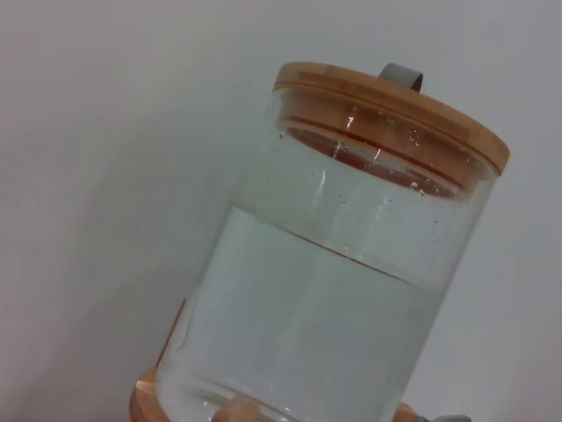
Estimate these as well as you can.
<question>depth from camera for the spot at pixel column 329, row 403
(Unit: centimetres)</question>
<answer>27.9 centimetres</answer>
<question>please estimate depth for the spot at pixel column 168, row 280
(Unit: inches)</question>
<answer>16.9 inches</answer>
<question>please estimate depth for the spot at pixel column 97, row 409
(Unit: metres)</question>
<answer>0.432 metres</answer>
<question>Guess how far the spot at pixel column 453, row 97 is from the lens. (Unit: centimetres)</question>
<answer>49.9 centimetres</answer>
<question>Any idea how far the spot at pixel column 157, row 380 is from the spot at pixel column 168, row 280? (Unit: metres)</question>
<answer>0.119 metres</answer>
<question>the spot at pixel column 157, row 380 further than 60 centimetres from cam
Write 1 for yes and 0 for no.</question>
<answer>0</answer>
